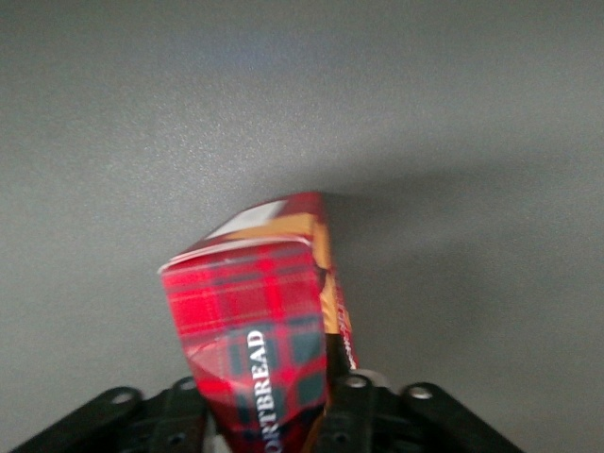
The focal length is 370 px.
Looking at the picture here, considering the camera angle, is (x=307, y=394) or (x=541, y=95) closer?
(x=307, y=394)

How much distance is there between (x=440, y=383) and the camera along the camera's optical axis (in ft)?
0.701

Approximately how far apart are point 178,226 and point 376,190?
0.107 metres

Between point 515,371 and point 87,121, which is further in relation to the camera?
point 515,371

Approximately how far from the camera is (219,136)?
188mm

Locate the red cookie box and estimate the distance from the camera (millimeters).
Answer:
(251,302), 99 millimeters

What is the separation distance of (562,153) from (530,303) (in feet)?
0.270

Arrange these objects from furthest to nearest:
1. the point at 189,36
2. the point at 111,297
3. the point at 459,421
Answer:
the point at 111,297, the point at 189,36, the point at 459,421

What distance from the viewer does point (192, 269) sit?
9.7 centimetres

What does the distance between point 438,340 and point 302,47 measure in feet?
0.570

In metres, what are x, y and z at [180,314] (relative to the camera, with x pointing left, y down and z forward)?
(0.034, 0.023, 0.100)

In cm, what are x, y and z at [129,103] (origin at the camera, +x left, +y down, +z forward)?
(8.9, -6.5, 18.6)

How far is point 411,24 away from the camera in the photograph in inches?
7.06

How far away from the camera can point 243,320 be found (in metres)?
0.100

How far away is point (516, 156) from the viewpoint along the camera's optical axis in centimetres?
19.0

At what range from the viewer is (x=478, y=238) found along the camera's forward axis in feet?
0.647

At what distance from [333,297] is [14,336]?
19.7 cm

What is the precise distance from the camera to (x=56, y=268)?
20.1 cm
